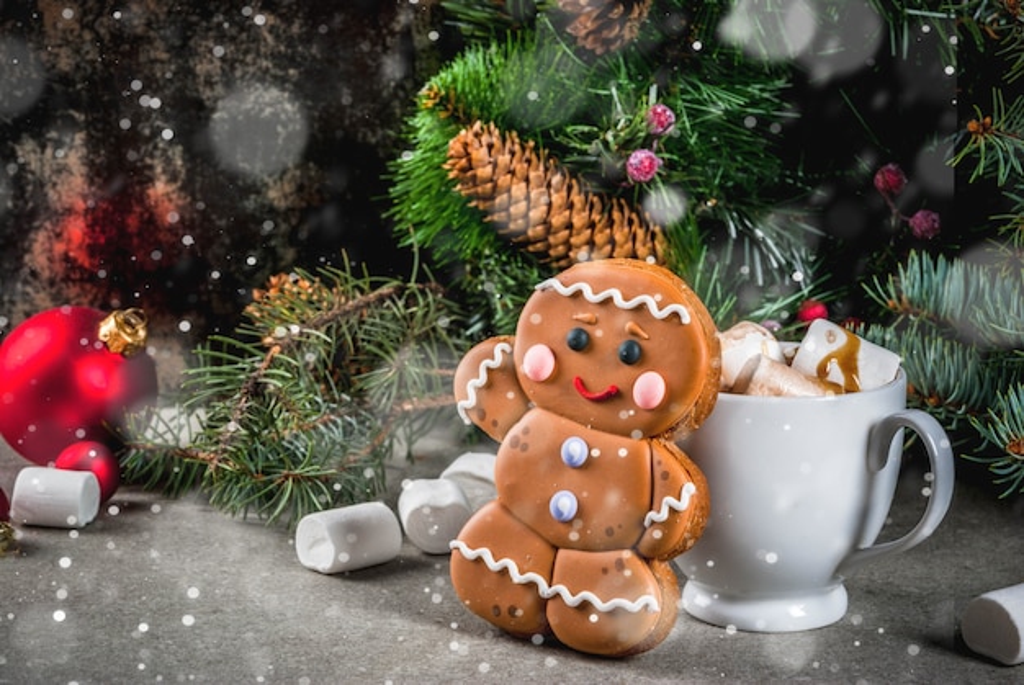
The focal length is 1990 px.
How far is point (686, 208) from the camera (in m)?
0.766
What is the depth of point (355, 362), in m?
0.792
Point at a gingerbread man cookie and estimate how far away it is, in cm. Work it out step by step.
Location: (589, 456)
Edge pixels: (560, 640), (622, 260)
Size in the image = sqrt((622 - 560)^2 + (640 - 260)^2) = 385 px
True size: about 12.1 cm
Depth = focal length * true size / size in the image = 1990 * 12.1 / 385 = 62.5 cm
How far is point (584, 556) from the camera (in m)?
0.626
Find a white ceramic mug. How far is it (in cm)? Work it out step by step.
Location: (800, 502)
Edge pixels: (692, 613), (905, 398)
Size in the image = sqrt((905 - 692)^2 + (613 - 398)^2) = 303 px
True size: about 9.6 cm
Depth = focal length * true size / size in the image = 1990 * 9.6 / 303 = 63.0 cm
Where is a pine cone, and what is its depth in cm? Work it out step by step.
Location: (545, 201)
Edge pixels: (449, 149), (661, 262)
Size in the image = sqrt((661 - 449)^2 + (262 - 149)^2) = 240 px
True size: about 9.2 cm
Depth = focal length * true size / size in the image = 1990 * 9.2 / 240 = 76.3 cm
